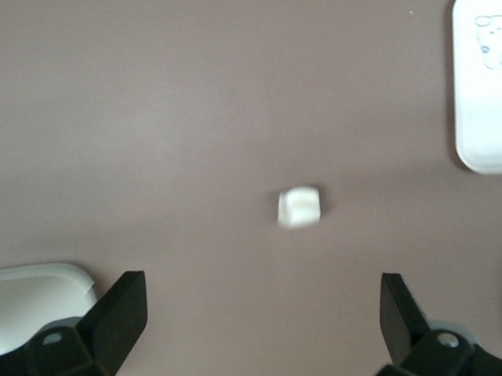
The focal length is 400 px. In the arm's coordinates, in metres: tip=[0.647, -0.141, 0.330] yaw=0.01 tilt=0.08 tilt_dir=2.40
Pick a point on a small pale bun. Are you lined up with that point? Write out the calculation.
Small pale bun: at (299, 207)
Going straight down, the gripper lands at: (295, 186)
Gap right in the picture: about 0.005 m
Gap up in the picture: about -0.023 m
Picture right, in the arm's axes = (cos(yaw), sin(yaw)) = (cos(0.01), sin(0.01)) = (1.000, 0.010)
Picture up, in the arm's axes = (-sin(yaw), cos(yaw)) = (-0.010, 1.000)
Move = gap right * picture right + gap up * picture up = 0.005 * (1.000, 0.010) + (-0.023) * (-0.010, 1.000) = (0.005, -0.023) m
Goal = tip + move = (0.647, -0.141) + (0.005, -0.023) = (0.652, -0.164) m
Distance to move = sqrt(0.005^2 + (-0.023)^2) = 0.024 m
Lined up (within 0.02 m)? 0.024 >= 0.02, so no
